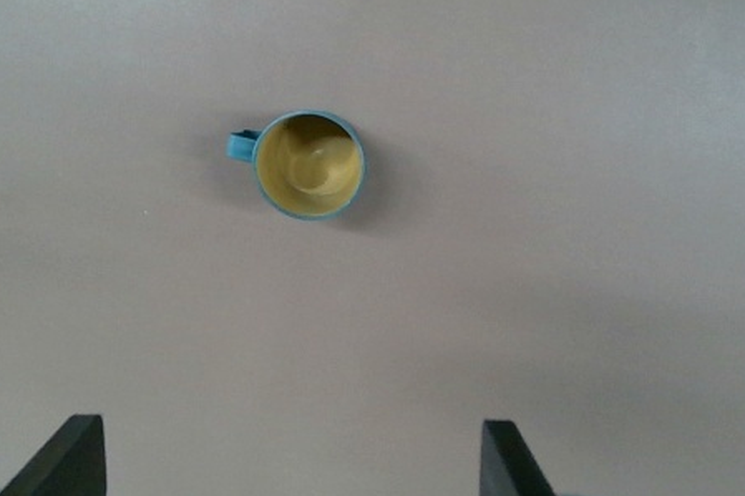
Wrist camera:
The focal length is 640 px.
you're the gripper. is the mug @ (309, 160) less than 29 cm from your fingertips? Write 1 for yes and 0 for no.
0
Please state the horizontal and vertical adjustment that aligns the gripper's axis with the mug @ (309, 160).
left by 1.3 cm, then up by 4.8 cm
